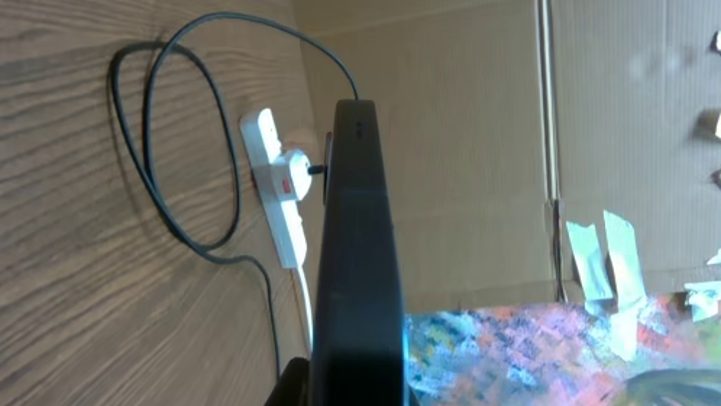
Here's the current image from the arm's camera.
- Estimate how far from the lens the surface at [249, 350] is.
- 18.4 in
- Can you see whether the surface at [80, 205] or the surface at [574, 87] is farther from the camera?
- the surface at [574, 87]
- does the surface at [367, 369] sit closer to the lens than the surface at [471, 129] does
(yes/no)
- yes
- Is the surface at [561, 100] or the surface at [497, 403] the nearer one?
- the surface at [561, 100]
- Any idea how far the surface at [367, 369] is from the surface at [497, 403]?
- 44.7 in
